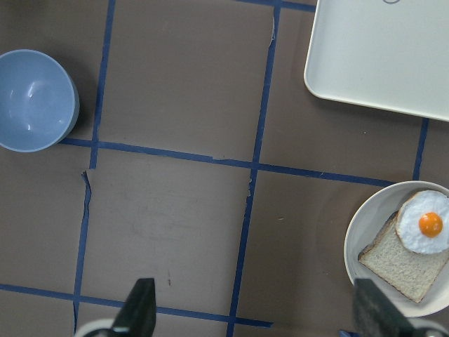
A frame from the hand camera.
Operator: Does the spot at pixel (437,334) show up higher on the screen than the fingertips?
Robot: no
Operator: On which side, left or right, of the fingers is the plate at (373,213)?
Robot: right
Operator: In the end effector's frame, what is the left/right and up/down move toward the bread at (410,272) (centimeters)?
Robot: 25.5 centimeters to the right; 12.7 centimeters down
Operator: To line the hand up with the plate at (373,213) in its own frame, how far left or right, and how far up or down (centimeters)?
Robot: 20.3 centimeters to the right; 4.4 centimeters down
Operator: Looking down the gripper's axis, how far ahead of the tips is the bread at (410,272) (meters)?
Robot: 0.305 meters
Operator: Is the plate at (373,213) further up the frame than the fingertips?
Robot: yes
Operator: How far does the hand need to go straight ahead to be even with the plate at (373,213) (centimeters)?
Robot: 32.0 centimeters
